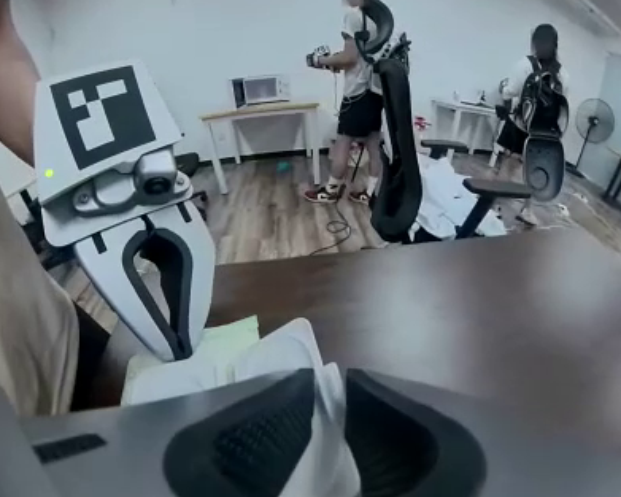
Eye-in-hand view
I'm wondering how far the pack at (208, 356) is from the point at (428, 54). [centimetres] 359.2 centimetres or so.
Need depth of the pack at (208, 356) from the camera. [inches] The camera is 6.1 inches from the pack at (208, 356).
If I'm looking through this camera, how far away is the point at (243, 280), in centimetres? The depth is 29.0 centimetres.
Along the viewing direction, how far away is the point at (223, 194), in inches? Around 90.7 inches.
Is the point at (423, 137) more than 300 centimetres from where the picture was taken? No
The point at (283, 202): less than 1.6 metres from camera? No
